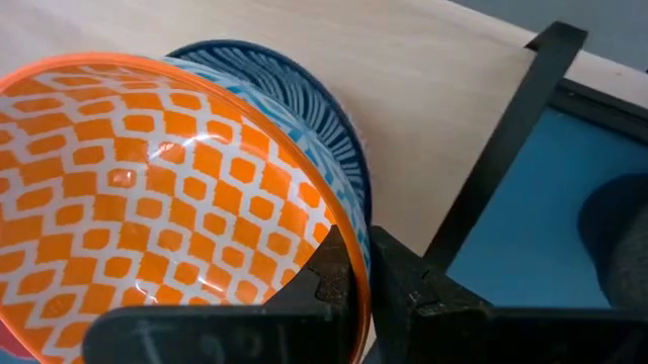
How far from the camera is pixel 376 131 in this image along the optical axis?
0.16 meters

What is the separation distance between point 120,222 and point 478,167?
149 mm

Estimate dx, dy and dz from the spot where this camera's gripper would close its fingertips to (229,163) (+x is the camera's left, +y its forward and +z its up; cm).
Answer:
(4.9, 1.7, 2.7)

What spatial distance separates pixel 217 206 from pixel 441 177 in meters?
0.10

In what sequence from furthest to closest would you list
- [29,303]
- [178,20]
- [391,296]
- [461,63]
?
[178,20]
[461,63]
[29,303]
[391,296]

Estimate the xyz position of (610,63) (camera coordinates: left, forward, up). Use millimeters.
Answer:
(-210, 243, 91)

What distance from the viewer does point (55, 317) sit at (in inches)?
4.76

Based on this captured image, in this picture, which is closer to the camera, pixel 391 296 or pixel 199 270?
pixel 391 296

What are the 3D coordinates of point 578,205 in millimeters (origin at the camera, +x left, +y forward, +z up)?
(-209, 272, -18)

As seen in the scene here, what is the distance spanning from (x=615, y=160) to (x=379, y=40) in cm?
23.0

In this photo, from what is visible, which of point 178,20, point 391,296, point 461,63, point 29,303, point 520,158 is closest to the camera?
point 391,296

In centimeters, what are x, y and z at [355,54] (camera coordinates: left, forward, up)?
(-1.3, 16.1, 6.4)

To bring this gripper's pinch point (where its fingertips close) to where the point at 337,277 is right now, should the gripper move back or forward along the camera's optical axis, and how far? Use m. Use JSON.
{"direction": "back", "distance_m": 0.038}

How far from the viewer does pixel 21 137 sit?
0.356ft

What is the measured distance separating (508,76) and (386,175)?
70mm

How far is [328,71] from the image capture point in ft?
0.55

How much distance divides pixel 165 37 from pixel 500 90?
0.602 feet

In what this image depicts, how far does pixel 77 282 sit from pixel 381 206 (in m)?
0.14

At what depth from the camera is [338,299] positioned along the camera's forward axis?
0.202 feet

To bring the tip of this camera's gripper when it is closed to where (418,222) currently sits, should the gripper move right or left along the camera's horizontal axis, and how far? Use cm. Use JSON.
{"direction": "right", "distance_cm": 3.4}

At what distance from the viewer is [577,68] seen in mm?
243

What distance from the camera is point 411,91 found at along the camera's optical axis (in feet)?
0.51

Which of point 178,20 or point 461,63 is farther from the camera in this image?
point 178,20

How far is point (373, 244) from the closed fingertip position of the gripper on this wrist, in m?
0.02

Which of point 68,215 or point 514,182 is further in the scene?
point 514,182

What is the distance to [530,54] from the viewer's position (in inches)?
5.44

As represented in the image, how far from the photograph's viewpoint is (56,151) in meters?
0.12
